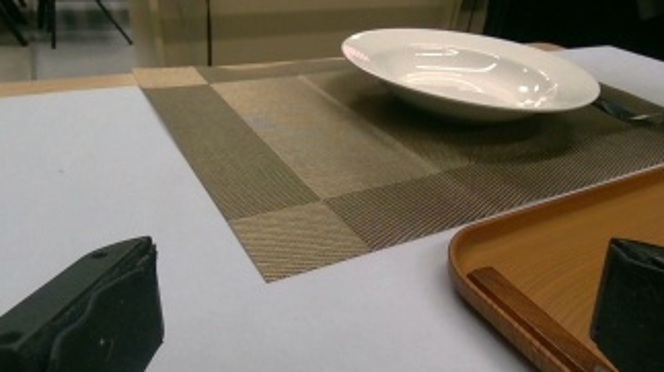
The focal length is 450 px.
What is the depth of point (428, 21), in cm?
181.9
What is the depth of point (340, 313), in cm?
18.6
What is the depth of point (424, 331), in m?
0.182
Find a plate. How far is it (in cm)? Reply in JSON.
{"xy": [475, 77], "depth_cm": 43.2}
